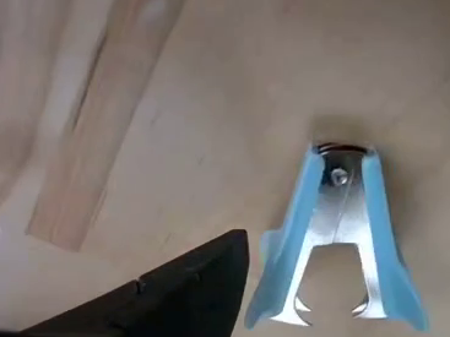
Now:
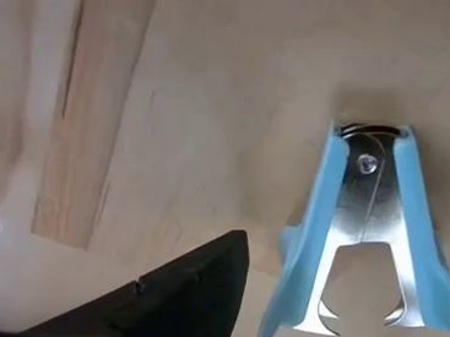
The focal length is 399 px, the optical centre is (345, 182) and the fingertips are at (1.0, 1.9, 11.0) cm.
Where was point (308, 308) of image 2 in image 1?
[286, 301]
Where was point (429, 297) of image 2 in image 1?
[390, 291]
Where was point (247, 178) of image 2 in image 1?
[234, 188]
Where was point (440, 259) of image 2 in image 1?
[399, 258]
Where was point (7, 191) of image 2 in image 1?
[9, 196]
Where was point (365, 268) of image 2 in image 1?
[335, 265]
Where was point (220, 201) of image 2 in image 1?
[207, 208]
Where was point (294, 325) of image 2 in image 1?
[273, 316]
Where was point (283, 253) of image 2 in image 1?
[265, 252]
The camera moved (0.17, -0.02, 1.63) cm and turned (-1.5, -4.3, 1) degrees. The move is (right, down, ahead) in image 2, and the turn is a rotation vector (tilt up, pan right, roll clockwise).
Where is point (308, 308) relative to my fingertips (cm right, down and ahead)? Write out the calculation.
Same point in image 1: (286, 301)
Lens distortion: small
Corrected for the turn = (286, 301) rotated by (1.5, 4.3, -1) degrees = (319, 290)
Parallax in y = 290 - 308 = -18 px
Pixels from centre = 290 - 182 = 108 px
Depth = (focal length × move down - pixels from centre × move ahead) / parallax = (399 × (-0.02) - 108 × 1.63) / (-18) = (-7.98 - 176.04) / (-18) = -184.02 / (-18) = 10.2 cm
Right of the camera = (x - centre x) × depth / focal length = (308 - 345) × 10.2 / 399 = -0.9 cm
Down from the camera = (y - centre y) × depth / focal length = (308 - 182) × 10.2 / 399 = 3.2 cm
From the fingertips = (right, down, depth) - fingertips = (-0.9, 3.2, 10.2) - (1.0, 1.9, 11.0) = (-1.9, 1.3, -0.8) cm
Would the fingertips close on that exact spot? yes
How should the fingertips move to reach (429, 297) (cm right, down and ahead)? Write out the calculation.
Same point in image 1: (390, 291)
Lens distortion: small
Corrected for the turn = (390, 291) rotated by (1.5, 4.3, -1) degrees = (422, 280)
Parallax in y = 280 - 297 = -17 px
Pixels from centre = 280 - 182 = 98 px
Depth = (focal length × move down - pixels from centre × move ahead) / parallax = (399 × (-0.02) - 98 × 1.63) / (-17) = (-7.98 - 159.74) / (-17) = -167.72 / (-17) = 9.9 cm
Right of the camera = (x - centre x) × depth / focal length = (429 - 345) × 9.9 / 399 = 2.1 cm
Down from the camera = (y - centre y) × depth / focal length = (297 - 182) × 9.9 / 399 = 2.9 cm
From the fingertips = (right, down, depth) - fingertips = (2.1, 2.9, 9.9) - (1.0, 1.9, 11.0) = (1.1, 1.0, -1.1) cm
Would the fingertips close on that exact spot? yes
